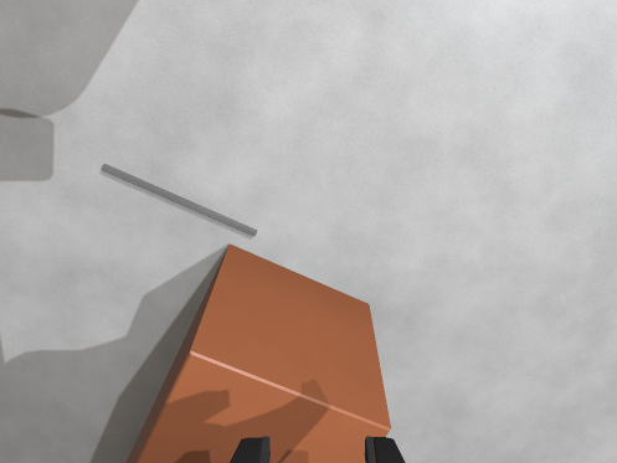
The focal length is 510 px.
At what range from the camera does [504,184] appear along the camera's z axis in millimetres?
249

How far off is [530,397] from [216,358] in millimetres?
208

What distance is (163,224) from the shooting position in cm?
26.1

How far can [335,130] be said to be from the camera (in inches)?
9.45

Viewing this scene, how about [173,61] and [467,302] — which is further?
[467,302]

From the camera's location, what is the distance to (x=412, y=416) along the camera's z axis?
309 mm

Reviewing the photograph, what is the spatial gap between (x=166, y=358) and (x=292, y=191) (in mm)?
124

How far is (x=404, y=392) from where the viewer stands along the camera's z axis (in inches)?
11.90

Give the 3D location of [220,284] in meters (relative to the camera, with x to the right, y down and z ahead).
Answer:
(-0.039, 0.023, 0.227)

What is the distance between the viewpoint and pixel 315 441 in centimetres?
19.8

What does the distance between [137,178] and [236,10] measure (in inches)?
3.59

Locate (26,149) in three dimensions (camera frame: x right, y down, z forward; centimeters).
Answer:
(-13.4, -3.9, 24.6)

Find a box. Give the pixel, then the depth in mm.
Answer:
[260, 382], 187 mm

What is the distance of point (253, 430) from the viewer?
19.6 cm

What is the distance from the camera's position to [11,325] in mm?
287
